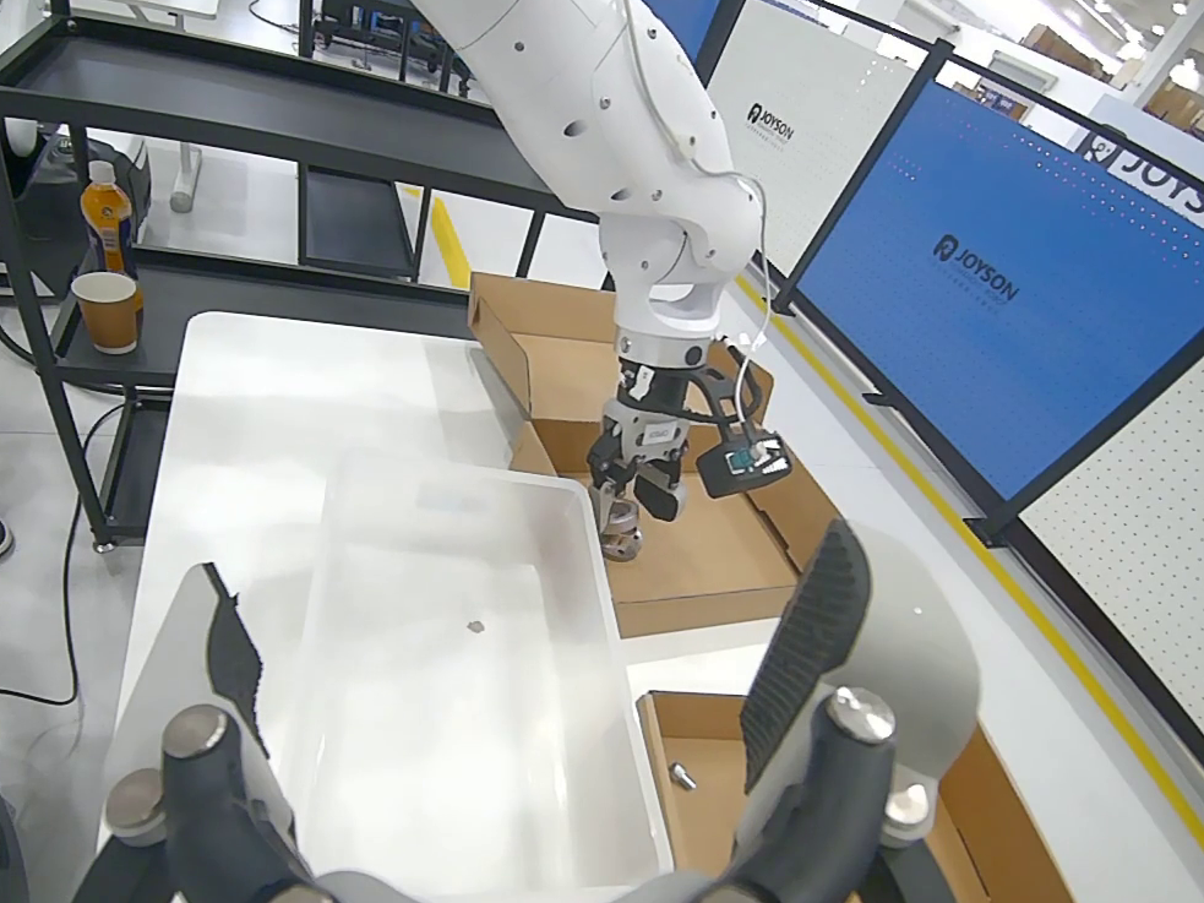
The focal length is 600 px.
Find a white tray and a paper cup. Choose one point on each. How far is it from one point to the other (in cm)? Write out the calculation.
White tray: at (464, 752), depth ≈ 39.3 cm
Paper cup: at (104, 294), depth ≈ 77.5 cm
Gap in the image plane ≈ 67.7 cm
Depth gap = 77.5 - 39.3 = 38.2 cm
Distance = √(gap in the image plane² + depth gap²) = √(67.7² + 38.2²) = 77.7 cm
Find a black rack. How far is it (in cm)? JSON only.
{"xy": [355, 132], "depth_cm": 71.1}
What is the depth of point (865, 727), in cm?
7.3
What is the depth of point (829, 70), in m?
2.357
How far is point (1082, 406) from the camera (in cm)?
164.5
